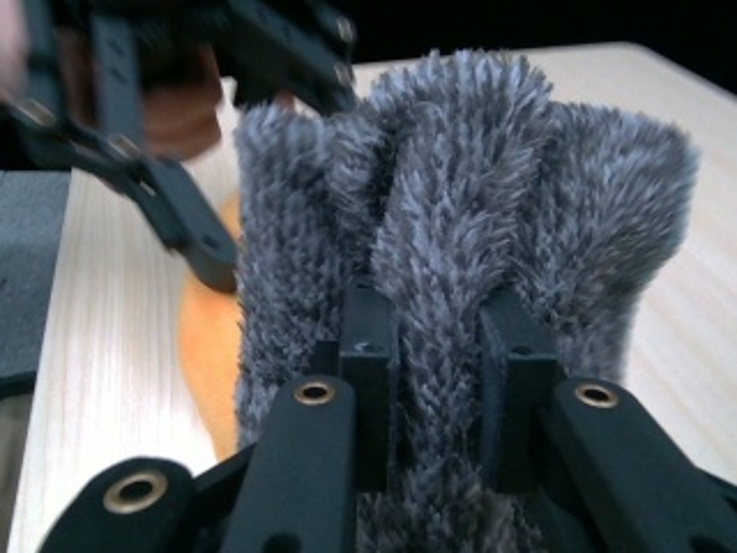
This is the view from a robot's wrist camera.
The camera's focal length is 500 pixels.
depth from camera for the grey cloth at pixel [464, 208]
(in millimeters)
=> 79 mm
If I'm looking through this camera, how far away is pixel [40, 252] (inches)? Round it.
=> 50 in
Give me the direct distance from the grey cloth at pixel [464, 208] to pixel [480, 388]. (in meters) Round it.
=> 0.03 m
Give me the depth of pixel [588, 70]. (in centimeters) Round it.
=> 53 cm
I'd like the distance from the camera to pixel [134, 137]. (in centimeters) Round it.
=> 14 cm
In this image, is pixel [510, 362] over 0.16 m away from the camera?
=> No
